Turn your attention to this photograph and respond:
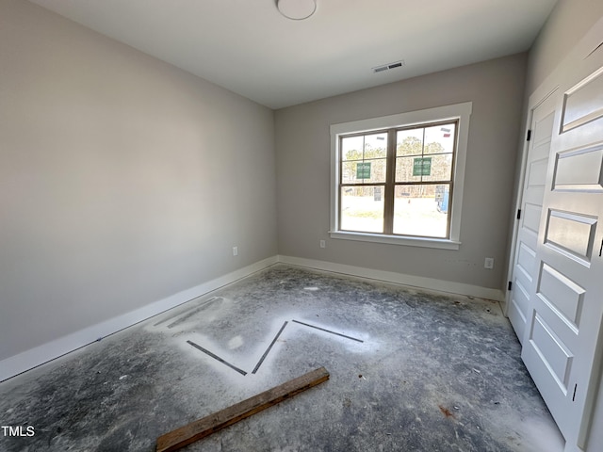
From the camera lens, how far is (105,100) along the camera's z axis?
2.09m

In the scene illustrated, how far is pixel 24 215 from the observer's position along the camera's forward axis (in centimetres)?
173

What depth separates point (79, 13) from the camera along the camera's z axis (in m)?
1.81

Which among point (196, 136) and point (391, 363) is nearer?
point (391, 363)

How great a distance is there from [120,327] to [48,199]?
4.24 feet

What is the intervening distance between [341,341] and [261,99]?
3.39 meters

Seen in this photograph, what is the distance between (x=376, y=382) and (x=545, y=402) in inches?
38.8

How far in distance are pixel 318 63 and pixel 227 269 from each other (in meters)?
2.83

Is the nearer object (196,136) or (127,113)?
(127,113)

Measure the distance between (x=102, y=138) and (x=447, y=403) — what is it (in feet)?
10.9

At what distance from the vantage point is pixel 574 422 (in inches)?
44.5

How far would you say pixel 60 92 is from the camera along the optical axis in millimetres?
1851

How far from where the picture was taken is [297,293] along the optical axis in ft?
10.0

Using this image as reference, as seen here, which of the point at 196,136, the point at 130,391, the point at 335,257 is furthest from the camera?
the point at 335,257

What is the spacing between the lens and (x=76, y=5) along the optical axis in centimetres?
173

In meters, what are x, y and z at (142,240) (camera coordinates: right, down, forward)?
(-1.64, 0.15, 2.43)

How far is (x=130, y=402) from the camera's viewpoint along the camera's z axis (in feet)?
4.94

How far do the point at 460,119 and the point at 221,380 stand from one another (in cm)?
352

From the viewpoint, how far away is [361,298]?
286cm

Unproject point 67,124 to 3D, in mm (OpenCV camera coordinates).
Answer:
(-1888, -817, 1898)

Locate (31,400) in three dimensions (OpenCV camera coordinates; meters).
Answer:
(-1.75, 1.13, 1.53)

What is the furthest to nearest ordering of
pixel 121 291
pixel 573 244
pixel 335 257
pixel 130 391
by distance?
pixel 335 257
pixel 121 291
pixel 130 391
pixel 573 244

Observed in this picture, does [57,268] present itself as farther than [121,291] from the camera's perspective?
No
